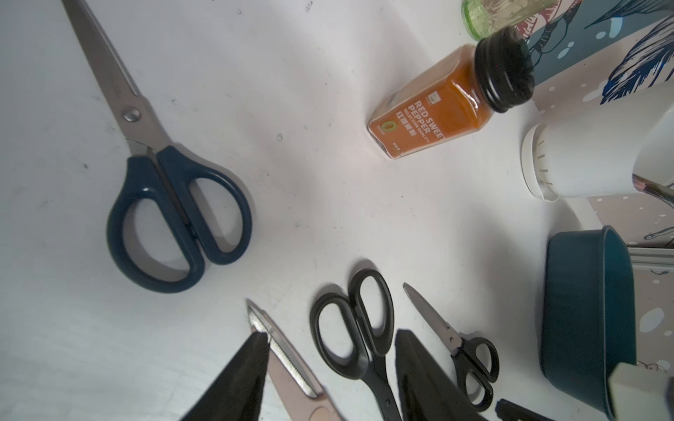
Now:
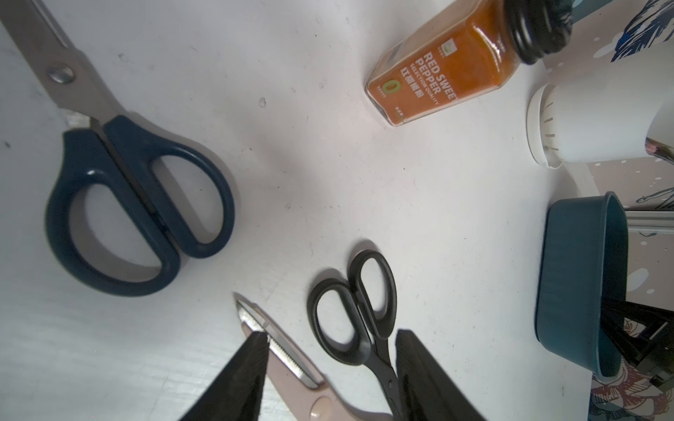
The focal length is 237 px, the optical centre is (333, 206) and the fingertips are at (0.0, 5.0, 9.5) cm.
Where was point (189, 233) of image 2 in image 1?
[214, 242]
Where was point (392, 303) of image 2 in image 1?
[390, 321]
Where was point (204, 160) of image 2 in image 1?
[231, 183]
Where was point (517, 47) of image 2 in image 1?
[488, 100]
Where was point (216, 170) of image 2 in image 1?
[240, 192]
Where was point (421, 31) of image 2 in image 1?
[413, 83]
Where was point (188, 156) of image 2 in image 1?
[218, 179]
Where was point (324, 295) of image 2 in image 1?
[325, 307]
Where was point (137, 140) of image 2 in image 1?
[180, 165]
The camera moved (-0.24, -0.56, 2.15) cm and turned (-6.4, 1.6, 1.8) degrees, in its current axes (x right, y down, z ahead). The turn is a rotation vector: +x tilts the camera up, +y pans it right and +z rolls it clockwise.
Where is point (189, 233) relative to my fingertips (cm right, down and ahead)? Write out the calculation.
In image 1: (214, 242)
Lens distortion: small
Without the rotation = (214, 242) rotated by (6.4, -1.6, -1.8) degrees = (208, 219)
Parallax in x = 208 − 189 = 19 px
Pixels from centre = 208 − 333 = -125 px
Depth = (focal length × move right − pixels from centre × move ahead) / parallax = (237 × (-0.24) − (-125) × 2.15) / 19 = (-56.88 − (-268.75)) / 19 = 211.87 / 19 = 11.2 cm
Right of the camera = (x − centre x) × depth / focal length = (189 − 333) × 11.2 / 237 = -6.8 cm
Down from the camera = (y − centre y) × depth / focal length = (233 − 206) × 11.2 / 237 = 1.3 cm
Offset = (right, down, depth) − fingertips = (-6.8, 1.3, 11.2) − (0.0, 5.0, 9.5) = (-6.8, -3.7, 1.7) cm
Would closing now pinch that exact spot? no
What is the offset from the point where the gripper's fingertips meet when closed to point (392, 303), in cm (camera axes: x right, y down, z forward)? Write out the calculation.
In image 1: (390, 321)
Lens distortion: small, but non-square pixels can throw off triangulation
Estimated depth ≈ 18.7 cm
Right of the camera ≈ 4.7 cm
Down from the camera ≈ 7.2 cm
Offset = (right, down, depth) − fingertips = (4.7, 7.2, 18.7) − (0.0, 5.0, 9.5) = (4.7, 2.2, 9.2) cm
Would closing now pinch that exact spot? no
